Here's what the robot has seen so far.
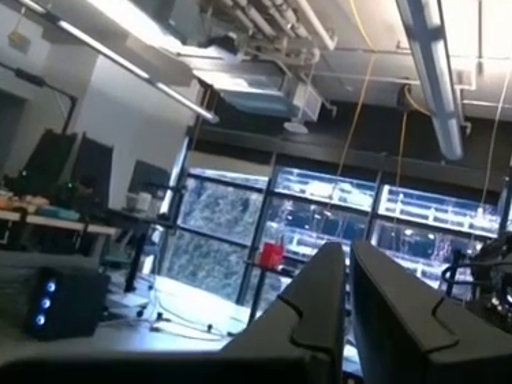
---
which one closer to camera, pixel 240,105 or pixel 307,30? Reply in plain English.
When pixel 240,105 and pixel 307,30 are compared by distance to the camera, the closer is pixel 307,30.
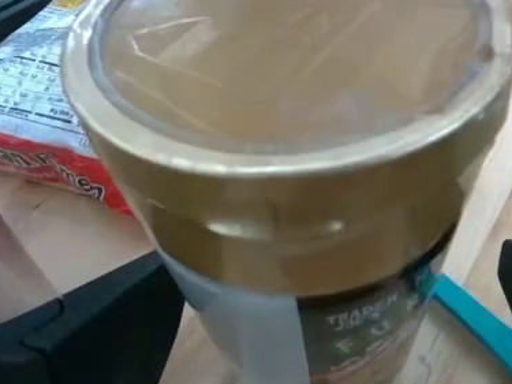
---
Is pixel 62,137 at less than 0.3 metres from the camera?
Yep.
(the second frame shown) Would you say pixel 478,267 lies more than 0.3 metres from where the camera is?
Nope.
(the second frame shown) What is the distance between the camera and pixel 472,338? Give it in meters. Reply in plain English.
Pixel 472,338 lies at roughly 0.13 metres from the camera.
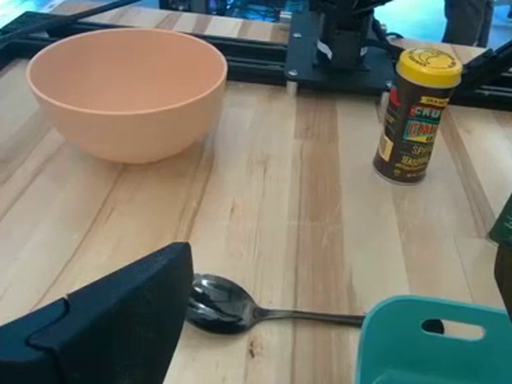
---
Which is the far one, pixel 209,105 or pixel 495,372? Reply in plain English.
Depth comparison of pixel 209,105 and pixel 495,372: the farther is pixel 209,105.
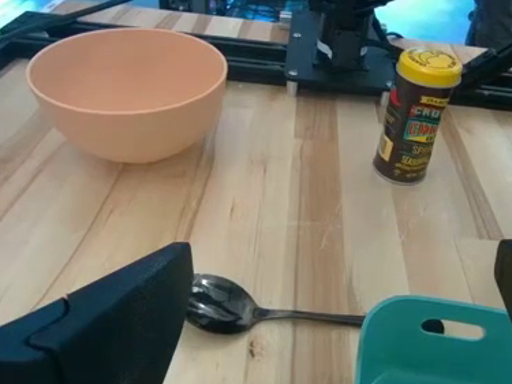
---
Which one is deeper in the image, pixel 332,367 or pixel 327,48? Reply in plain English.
Comparing pixel 327,48 with pixel 332,367, the object at greater depth is pixel 327,48.
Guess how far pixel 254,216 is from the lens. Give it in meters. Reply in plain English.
From where the picture was taken, pixel 254,216 is about 0.35 metres away.
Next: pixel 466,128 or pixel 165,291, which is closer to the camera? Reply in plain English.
From the camera's viewpoint, the closer of pixel 466,128 and pixel 165,291 is pixel 165,291.
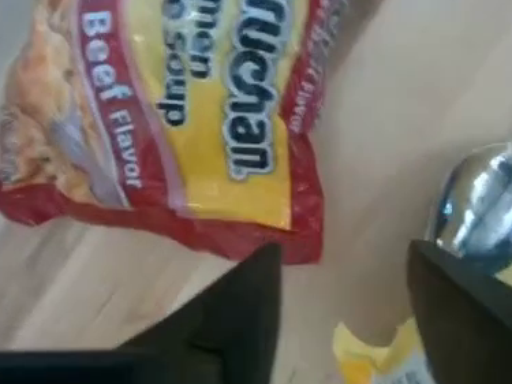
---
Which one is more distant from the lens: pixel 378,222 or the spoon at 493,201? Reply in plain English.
In terms of distance to the camera, between pixel 378,222 and the spoon at 493,201 the larger belongs to pixel 378,222.
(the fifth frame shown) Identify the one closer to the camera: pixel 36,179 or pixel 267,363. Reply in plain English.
Comparing pixel 36,179 and pixel 267,363, the smaller distance from the camera belongs to pixel 267,363.
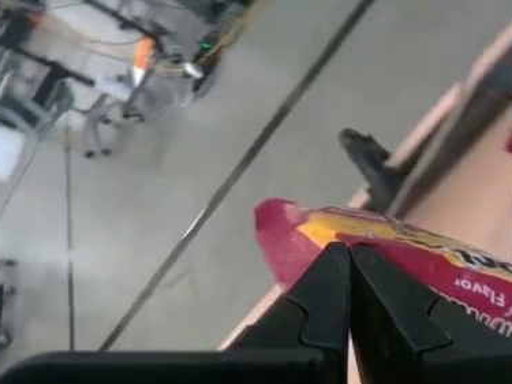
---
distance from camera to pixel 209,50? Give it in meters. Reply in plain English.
Seen from the camera, pixel 209,50 lies at a depth of 2.79 metres.
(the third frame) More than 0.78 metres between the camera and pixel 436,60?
Nope.
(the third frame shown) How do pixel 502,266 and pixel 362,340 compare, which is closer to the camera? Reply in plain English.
Of pixel 362,340 and pixel 502,266, the one nearer the lens is pixel 502,266.
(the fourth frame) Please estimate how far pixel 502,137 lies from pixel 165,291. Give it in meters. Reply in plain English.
The segment joining pixel 502,137 and pixel 165,291 has a length of 0.45 metres.
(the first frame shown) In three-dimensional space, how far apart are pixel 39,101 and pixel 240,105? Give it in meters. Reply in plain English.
In the real scene, pixel 39,101 and pixel 240,105 are separated by 2.35 metres, point to point.
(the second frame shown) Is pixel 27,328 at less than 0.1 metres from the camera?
Yep.
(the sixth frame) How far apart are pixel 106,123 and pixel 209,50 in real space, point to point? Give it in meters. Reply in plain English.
Pixel 106,123 and pixel 209,50 are 1.44 metres apart.
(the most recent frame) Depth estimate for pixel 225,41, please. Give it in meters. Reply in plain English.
Pixel 225,41 has a depth from the camera of 2.69 metres.
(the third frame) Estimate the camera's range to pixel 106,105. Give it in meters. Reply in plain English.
In camera coordinates, pixel 106,105 has a depth of 0.42 metres.
